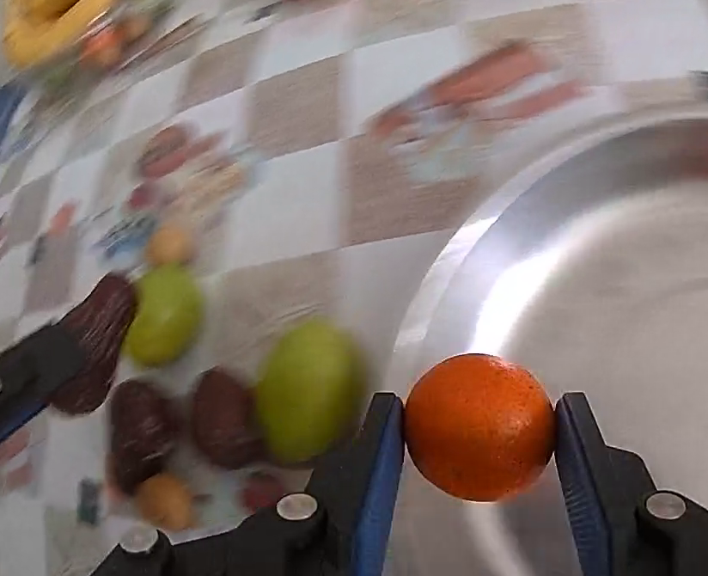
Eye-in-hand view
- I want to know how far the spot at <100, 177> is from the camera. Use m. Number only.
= 0.34
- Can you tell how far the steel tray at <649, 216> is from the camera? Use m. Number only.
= 0.17
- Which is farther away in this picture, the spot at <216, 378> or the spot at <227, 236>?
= spot at <227, 236>
